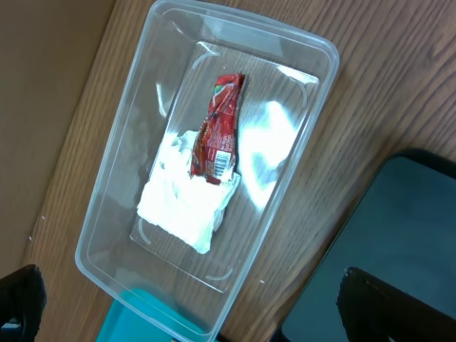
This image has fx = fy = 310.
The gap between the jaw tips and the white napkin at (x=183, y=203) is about 29.5 cm.
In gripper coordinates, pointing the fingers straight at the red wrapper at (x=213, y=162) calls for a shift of 2.5 cm right and 7.0 cm down.
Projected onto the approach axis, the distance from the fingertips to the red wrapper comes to 25.6 cm.
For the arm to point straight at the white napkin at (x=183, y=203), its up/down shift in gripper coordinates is 13.0 cm down.
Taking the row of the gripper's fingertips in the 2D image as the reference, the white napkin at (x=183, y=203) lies above it.
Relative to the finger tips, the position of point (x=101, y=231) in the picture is higher.
